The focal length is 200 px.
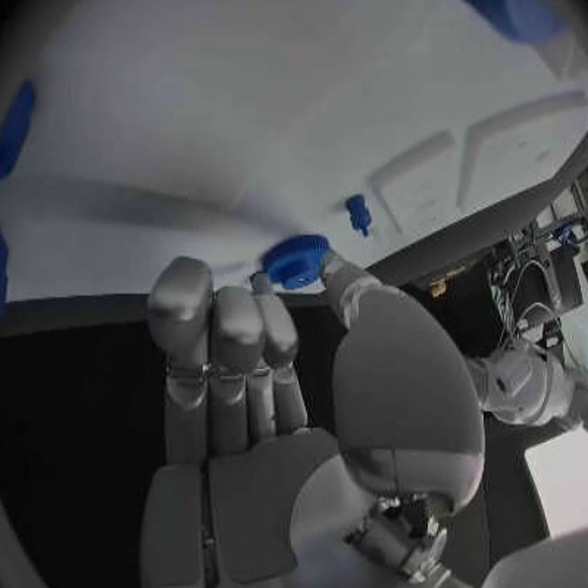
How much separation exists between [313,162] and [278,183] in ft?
0.062

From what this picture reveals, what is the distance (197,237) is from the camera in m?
0.108

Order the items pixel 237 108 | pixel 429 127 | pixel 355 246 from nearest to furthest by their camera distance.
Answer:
pixel 237 108, pixel 429 127, pixel 355 246

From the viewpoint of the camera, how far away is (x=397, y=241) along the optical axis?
0.211 meters

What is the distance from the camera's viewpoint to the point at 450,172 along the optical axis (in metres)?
0.097

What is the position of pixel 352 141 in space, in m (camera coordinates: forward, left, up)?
(0.078, -0.025, 0.055)

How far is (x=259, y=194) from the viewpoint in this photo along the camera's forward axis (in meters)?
0.096

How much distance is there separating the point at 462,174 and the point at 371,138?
0.287ft

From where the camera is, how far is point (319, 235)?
15.1 cm

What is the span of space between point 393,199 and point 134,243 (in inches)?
6.17

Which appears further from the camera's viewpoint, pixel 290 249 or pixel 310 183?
pixel 290 249

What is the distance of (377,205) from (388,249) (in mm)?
109

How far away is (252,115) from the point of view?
0.177 ft

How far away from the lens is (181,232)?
3.93 inches

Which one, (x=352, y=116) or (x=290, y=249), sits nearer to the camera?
(x=352, y=116)

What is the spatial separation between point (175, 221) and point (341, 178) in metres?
0.089

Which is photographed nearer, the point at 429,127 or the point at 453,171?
the point at 429,127

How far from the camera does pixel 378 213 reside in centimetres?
14.3

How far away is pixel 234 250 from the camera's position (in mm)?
136

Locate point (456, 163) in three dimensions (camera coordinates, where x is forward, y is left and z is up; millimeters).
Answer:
(91, -102, 71)

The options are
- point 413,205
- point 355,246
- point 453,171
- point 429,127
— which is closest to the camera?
point 429,127

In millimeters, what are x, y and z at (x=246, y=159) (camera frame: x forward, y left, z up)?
(71, 19, 42)

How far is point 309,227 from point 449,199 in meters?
0.123
